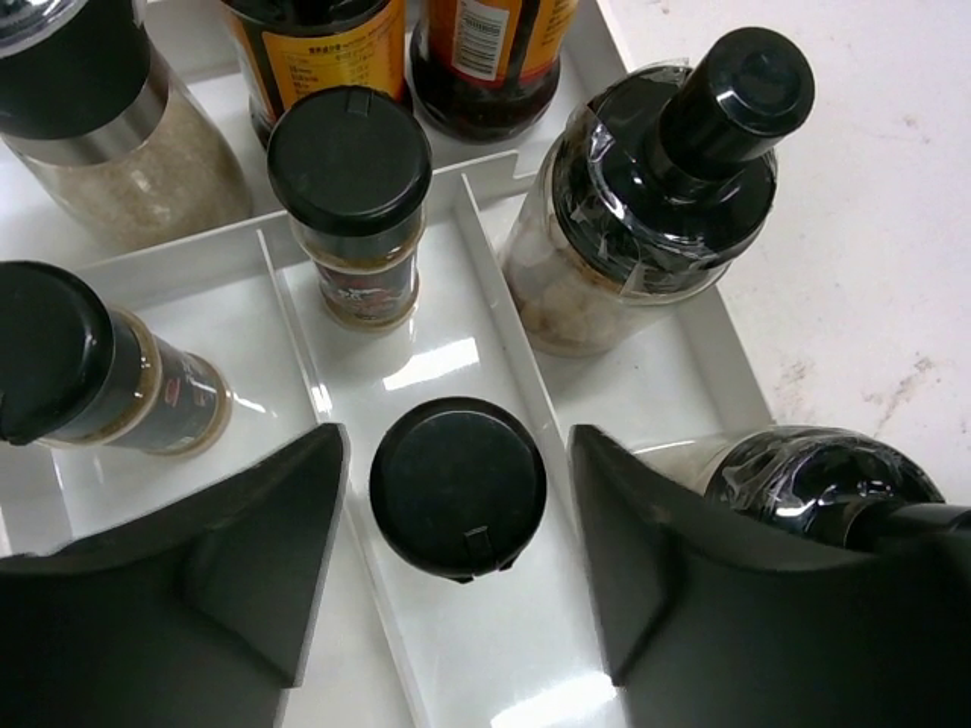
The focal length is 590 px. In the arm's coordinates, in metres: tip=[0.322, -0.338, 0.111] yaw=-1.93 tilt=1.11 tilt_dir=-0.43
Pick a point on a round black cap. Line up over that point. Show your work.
Round black cap: pixel (457, 470)
Going straight down, the gripper lands at: (455, 438)
Offset right in the image ≈ -0.001 m
Offset up in the image ≈ -0.009 m
Image right, in the arm's axes = (cos(yaw), sin(yaw)) = (cos(-1.93), sin(-1.93)) = (-0.352, -0.936)
Image up, in the arm's axes = (-sin(yaw), cos(yaw)) = (0.936, -0.352)
Move = offset right × image right + offset up × image up = -0.001 × (-0.352, -0.936) + (-0.009) × (0.936, -0.352) = (-0.008, 0.004) m
New position = tip + move = (0.322, -0.338) + (-0.008, 0.004) = (0.314, -0.334) m
Length of the move = √((-0.008)² + 0.004²) = 0.009 m
Lined up to begin with (within 0.02 m)? 0.009 < 0.02, so yes
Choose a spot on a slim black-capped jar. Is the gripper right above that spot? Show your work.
Slim black-capped jar: pixel (349, 155)
Going straight down, the gripper lands at: (455, 438)
Offset right in the image ≈ -0.029 m
Offset up in the image ≈ 0.068 m
Image right, in the arm's axes = (cos(yaw), sin(yaw)) = (cos(-1.93), sin(-1.93)) = (-0.352, -0.936)
Image up, in the arm's axes = (-sin(yaw), cos(yaw)) = (0.936, -0.352)
Move = offset right × image right + offset up × image up = -0.029 × (-0.352, -0.936) + 0.068 × (0.936, -0.352) = (0.074, 0.003) m
New position = tip + move = (0.322, -0.338) + (0.074, 0.003) = (0.396, -0.335) m
Length of the move = √(0.074² + 0.003²) = 0.074 m
Lined up (within 0.02 m)? 0.074 ≥ 0.02, so no
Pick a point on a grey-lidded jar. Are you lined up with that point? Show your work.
Grey-lidded jar: pixel (99, 120)
Going straight down, the gripper lands at: (455, 438)
Offset right in the image ≈ -0.094 m
Offset up in the image ≈ 0.081 m
Image right, in the arm's axes = (cos(yaw), sin(yaw)) = (cos(-1.93), sin(-1.93)) = (-0.352, -0.936)
Image up, in the arm's axes = (-sin(yaw), cos(yaw)) = (0.936, -0.352)
Move = offset right × image right + offset up × image up = -0.094 × (-0.352, -0.936) + 0.081 × (0.936, -0.352) = (0.109, 0.059) m
New position = tip + move = (0.322, -0.338) + (0.109, 0.059) = (0.431, -0.279) m
Length of the move = √(0.109² + 0.059²) = 0.124 m
Lined up (within 0.02 m)? 0.124 ≥ 0.02, so no
